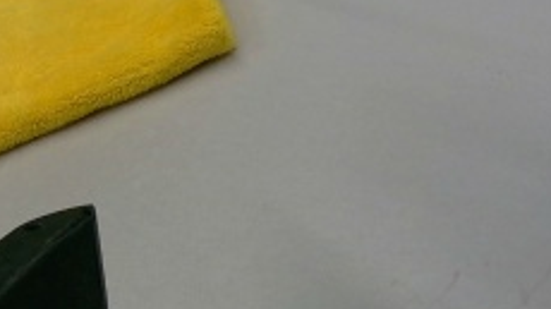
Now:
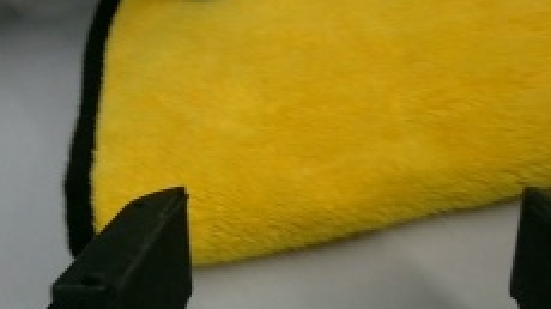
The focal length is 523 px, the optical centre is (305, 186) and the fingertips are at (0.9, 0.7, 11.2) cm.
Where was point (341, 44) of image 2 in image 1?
out of view
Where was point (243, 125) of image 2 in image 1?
out of view
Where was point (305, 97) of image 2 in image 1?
out of view
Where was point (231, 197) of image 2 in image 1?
out of view
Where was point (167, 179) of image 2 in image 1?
out of view
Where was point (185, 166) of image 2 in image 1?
out of view
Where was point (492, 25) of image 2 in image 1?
[88, 21]
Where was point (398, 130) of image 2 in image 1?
[11, 89]
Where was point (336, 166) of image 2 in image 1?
out of view
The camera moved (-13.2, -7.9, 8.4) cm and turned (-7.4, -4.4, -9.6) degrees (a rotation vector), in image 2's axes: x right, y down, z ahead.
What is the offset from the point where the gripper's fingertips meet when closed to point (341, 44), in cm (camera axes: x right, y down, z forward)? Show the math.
Same point in image 1: out of view, so can't triangulate
Depth ≈ 17.9 cm
Right of the camera = (x - centre x) * depth / focal length = (341 - 305) * 17.9 / 523 = 1.2 cm
Down from the camera = (y - centre y) * depth / focal length = (44 - 186) * 17.9 / 523 = -4.9 cm
Offset = (right, down, depth) - fingertips = (1.2, -4.9, 17.9) - (0.9, 0.7, 11.2) = (0.3, -5.6, 6.7) cm
Would closing now pinch that exact spot? no
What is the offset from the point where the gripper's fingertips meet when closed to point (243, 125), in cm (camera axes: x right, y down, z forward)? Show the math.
Same point in image 1: out of view, so can't triangulate
Depth ≈ 16.4 cm
Right of the camera = (x - centre x) * depth / focal length = (243 - 305) * 16.4 / 523 = -1.9 cm
Down from the camera = (y - centre y) * depth / focal length = (125 - 186) * 16.4 / 523 = -1.9 cm
Offset = (right, down, depth) - fingertips = (-1.9, -1.9, 16.4) - (0.9, 0.7, 11.2) = (-2.8, -2.6, 5.2) cm
Would closing now pinch that exact spot? no
